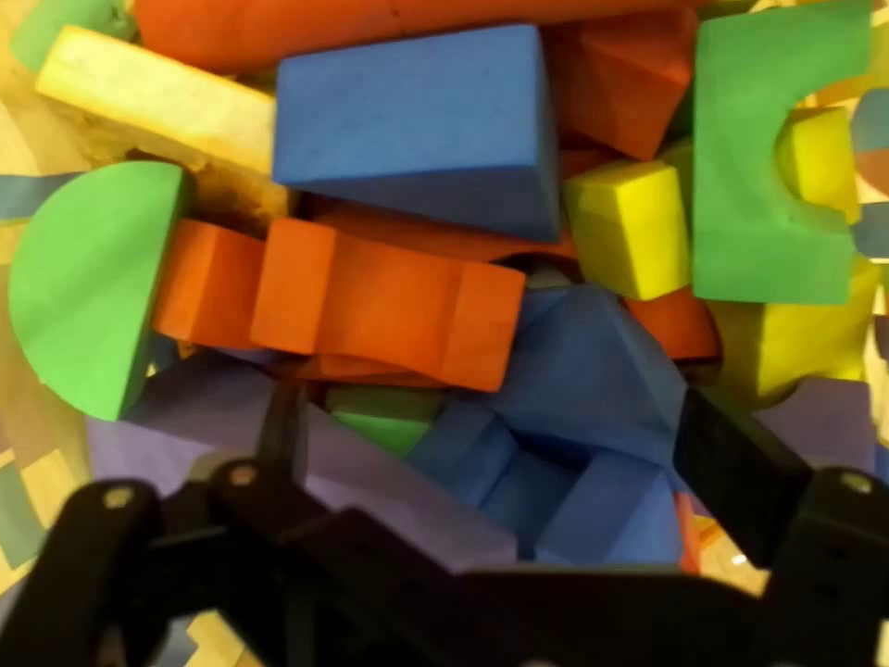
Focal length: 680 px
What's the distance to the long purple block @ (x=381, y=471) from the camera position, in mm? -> 205 millimeters.
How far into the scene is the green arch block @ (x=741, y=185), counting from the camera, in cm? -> 18 centimeters.
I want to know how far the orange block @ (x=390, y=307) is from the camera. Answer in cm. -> 20 centimeters.
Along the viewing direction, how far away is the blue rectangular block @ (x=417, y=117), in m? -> 0.18 meters.
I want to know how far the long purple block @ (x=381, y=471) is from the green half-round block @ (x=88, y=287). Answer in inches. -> 4 inches.
